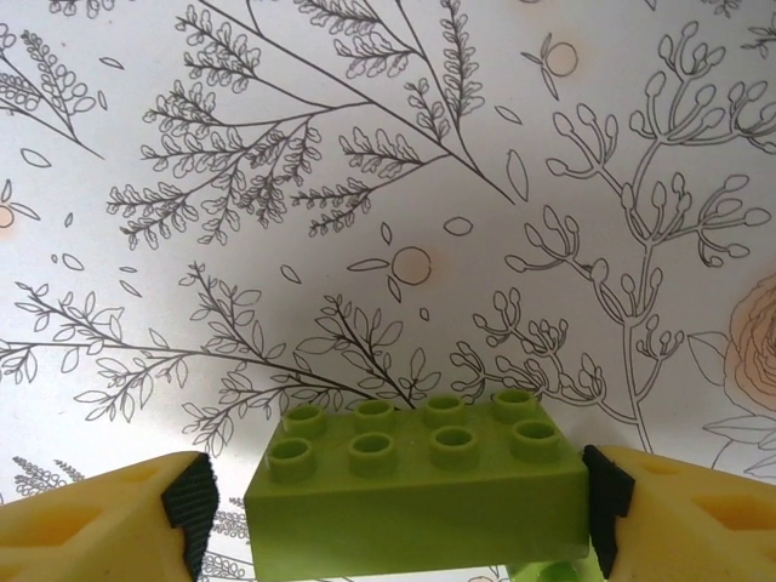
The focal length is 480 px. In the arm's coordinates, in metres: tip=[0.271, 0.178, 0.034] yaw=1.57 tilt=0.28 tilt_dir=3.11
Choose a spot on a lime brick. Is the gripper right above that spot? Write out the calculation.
Lime brick: pixel (449, 484)
Where the gripper would land: (397, 471)
Error right in the picture ≈ 0.009 m
Error up in the picture ≈ 0.002 m
Picture right, in the arm's axes = (cos(yaw), sin(yaw)) = (cos(1.57), sin(1.57)) = (0.001, 1.000)
Picture up, in the arm's axes = (-sin(yaw), cos(yaw)) = (-1.000, 0.001)
Move = error right * picture right + error up * picture up = 0.009 * (0.001, 1.000) + 0.002 * (-1.000, 0.001) = (-0.002, 0.009) m
Goal = tip + move = (0.271, 0.178) + (-0.002, 0.009) = (0.269, 0.187) m
Distance to move = sqrt((-0.002)^2 + 0.009^2) = 0.009 m
Lined up (within 0.02 m)? 0.009 < 0.02, so yes
